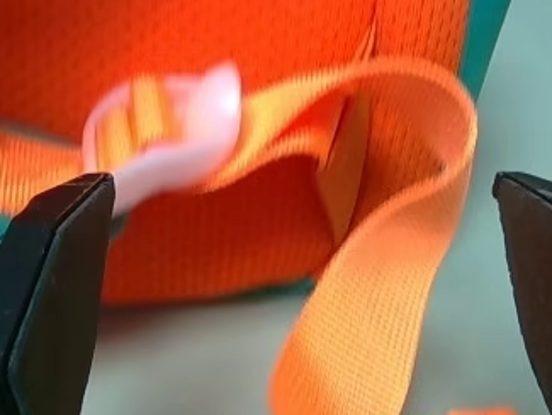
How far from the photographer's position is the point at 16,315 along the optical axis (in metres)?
0.08

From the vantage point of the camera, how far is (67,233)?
100 millimetres

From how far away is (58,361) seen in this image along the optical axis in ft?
0.30

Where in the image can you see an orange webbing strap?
(369, 313)

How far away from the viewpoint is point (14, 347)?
8.0 cm

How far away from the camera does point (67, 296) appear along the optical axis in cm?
9.7

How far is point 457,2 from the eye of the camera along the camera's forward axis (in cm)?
14.5
